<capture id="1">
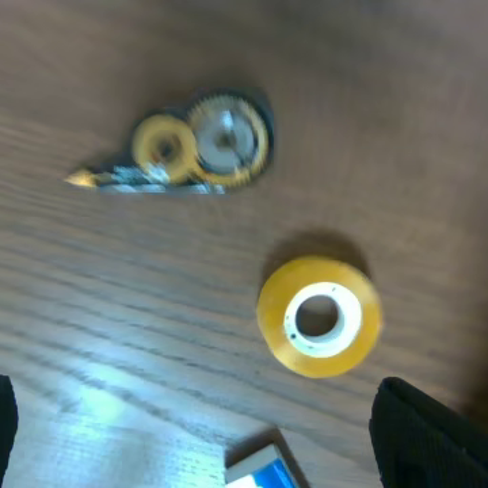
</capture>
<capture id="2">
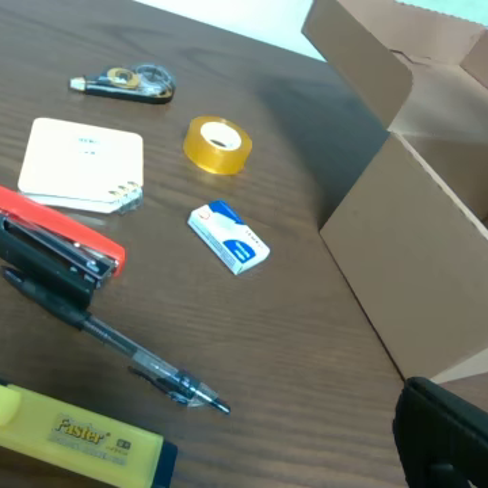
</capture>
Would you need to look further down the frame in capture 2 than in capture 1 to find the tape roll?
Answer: no
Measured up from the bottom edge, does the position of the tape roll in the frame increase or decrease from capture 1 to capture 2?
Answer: increase
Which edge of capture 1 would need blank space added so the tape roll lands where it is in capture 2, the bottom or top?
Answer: bottom
